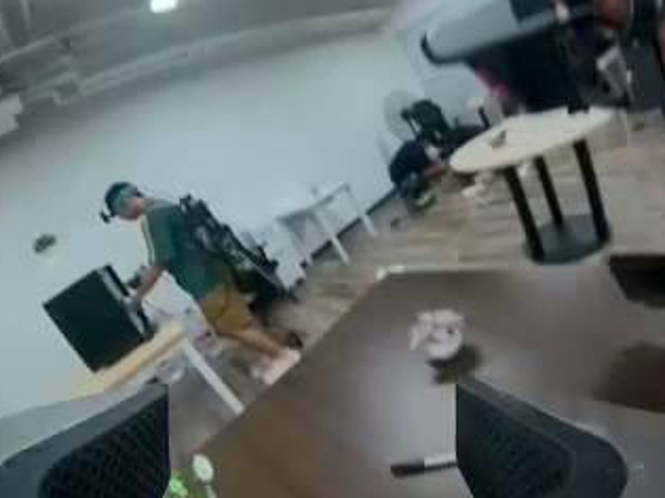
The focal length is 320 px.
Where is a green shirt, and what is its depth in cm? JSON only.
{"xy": [195, 271], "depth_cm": 189.3}
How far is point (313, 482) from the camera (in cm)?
41.7
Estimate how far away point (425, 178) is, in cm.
397.2
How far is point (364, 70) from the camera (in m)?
4.851
